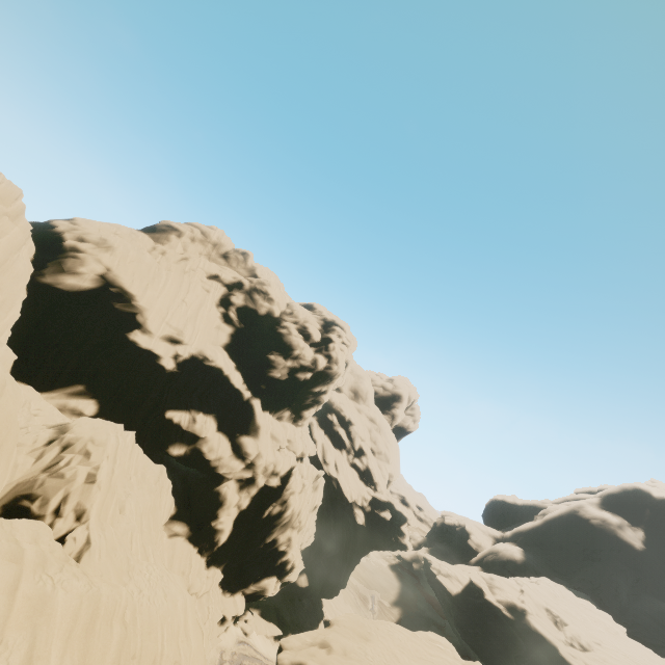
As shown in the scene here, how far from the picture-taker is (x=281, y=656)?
2842 centimetres

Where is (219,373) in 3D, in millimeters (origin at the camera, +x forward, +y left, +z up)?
(36625, 12418, -4521)

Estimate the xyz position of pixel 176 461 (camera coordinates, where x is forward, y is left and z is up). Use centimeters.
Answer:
(3603, 1695, -1402)

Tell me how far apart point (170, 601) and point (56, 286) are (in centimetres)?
2608

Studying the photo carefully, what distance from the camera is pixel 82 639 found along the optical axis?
397 inches

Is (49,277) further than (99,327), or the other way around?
(99,327)

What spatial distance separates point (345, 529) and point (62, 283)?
5135 centimetres

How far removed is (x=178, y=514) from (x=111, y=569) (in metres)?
15.6

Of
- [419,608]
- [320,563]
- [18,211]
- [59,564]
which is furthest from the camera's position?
[419,608]

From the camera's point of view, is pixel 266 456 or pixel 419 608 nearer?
pixel 266 456

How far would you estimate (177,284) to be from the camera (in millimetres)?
38125

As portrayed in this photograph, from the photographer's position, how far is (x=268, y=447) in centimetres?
3722

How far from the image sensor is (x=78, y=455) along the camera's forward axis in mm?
19891

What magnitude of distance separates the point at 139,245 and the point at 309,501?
128ft

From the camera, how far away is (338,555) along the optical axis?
52.2m

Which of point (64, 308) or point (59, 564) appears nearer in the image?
point (59, 564)

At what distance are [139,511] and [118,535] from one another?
11.2ft

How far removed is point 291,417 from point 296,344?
30.7 ft

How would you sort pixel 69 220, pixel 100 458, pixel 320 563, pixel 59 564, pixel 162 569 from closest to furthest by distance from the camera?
1. pixel 59 564
2. pixel 162 569
3. pixel 100 458
4. pixel 69 220
5. pixel 320 563

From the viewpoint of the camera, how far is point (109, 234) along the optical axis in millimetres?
36125

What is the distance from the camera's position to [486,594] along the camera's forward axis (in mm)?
52531

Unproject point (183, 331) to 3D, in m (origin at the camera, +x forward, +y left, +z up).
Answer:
(35.84, 16.07, 0.06)

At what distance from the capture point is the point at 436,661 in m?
30.1
